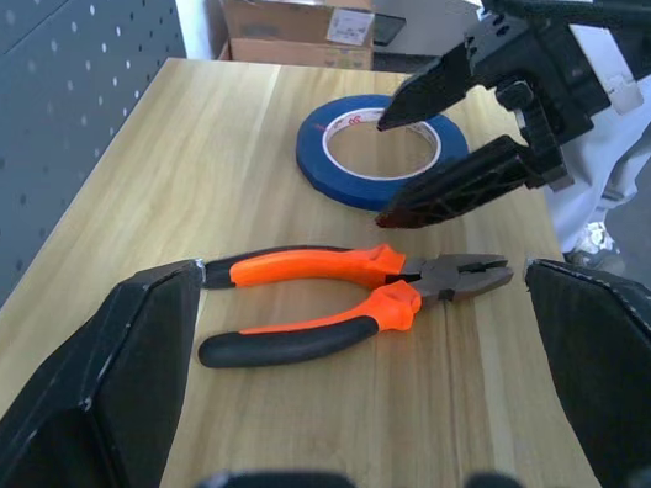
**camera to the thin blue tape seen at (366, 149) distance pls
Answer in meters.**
0.334 meters.

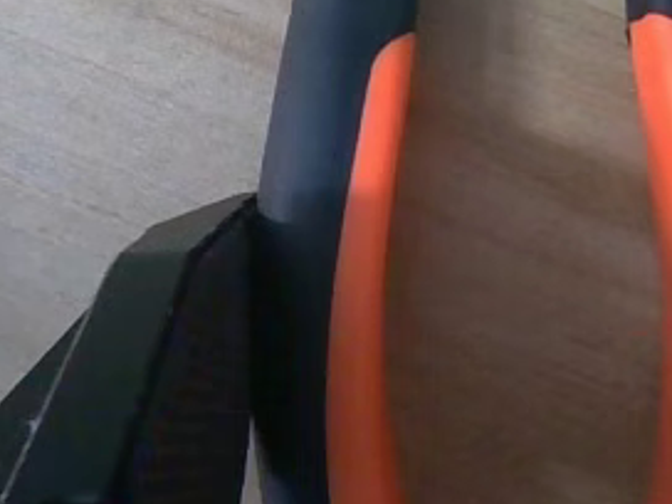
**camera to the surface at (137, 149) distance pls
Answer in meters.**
0.112 meters.

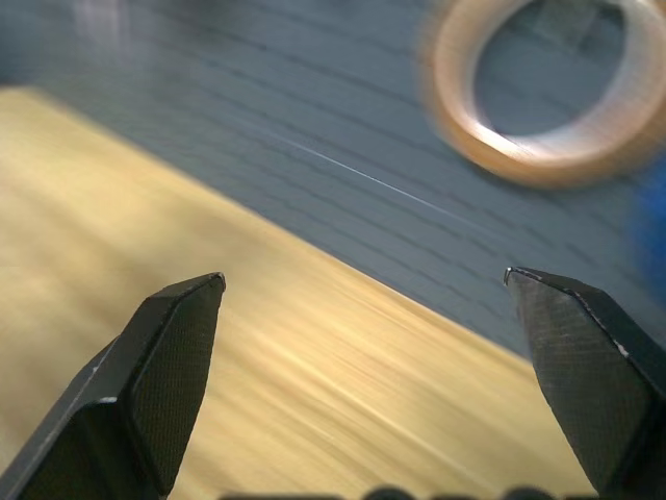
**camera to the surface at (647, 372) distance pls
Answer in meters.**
0.061 meters.

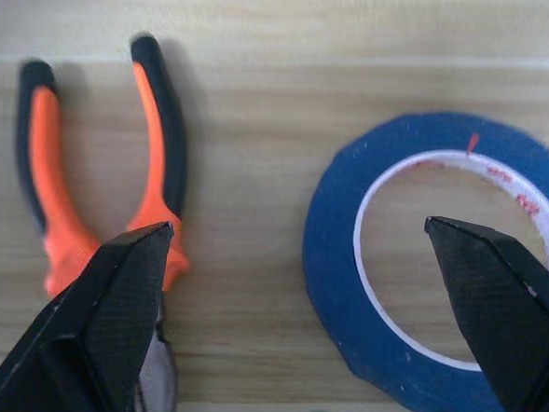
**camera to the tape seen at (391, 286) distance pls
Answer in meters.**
0.141 meters.

